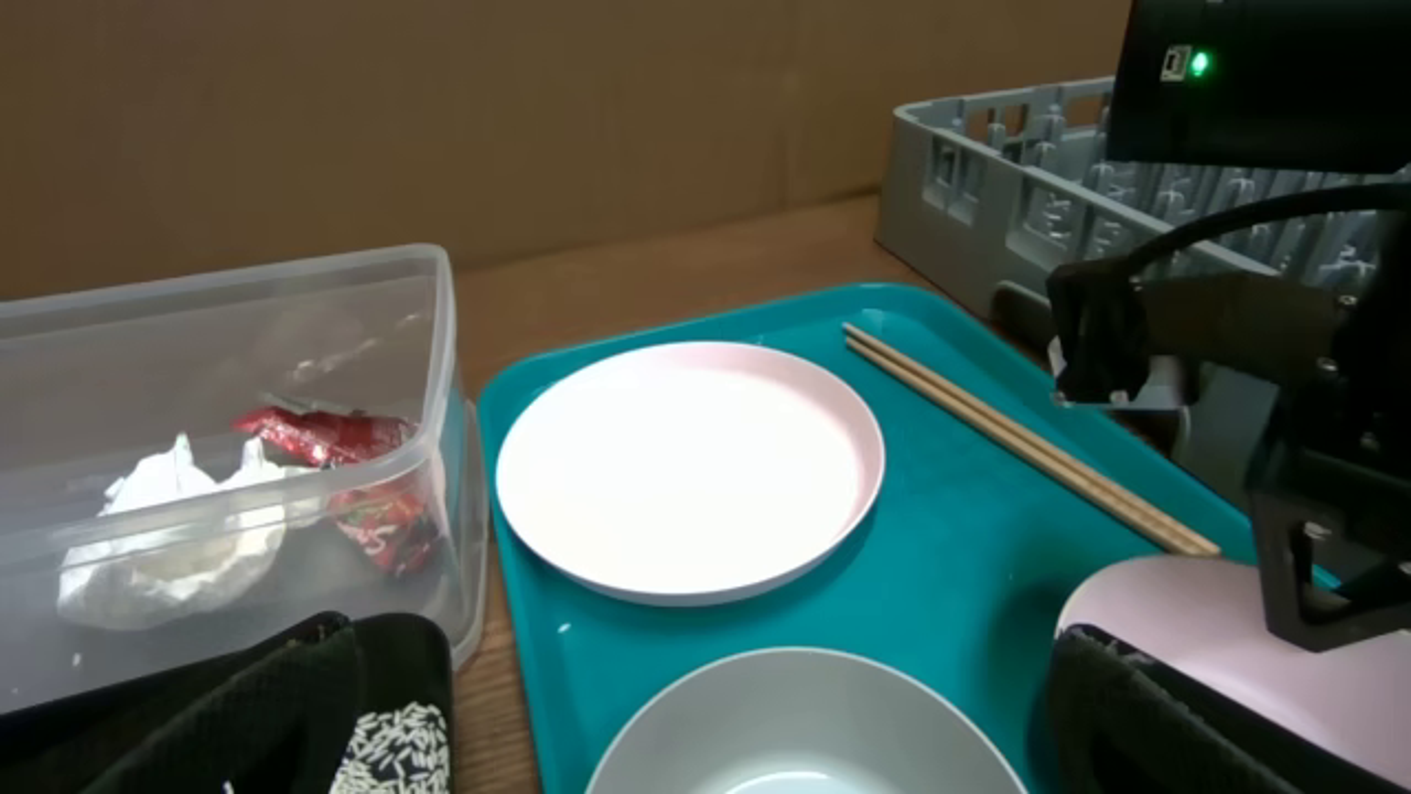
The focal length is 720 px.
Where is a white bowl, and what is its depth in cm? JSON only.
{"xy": [790, 720], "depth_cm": 23.0}
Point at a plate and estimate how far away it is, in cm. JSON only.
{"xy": [688, 477], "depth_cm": 35.8}
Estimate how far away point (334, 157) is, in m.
0.515
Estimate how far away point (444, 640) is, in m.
0.245
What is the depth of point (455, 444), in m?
0.290
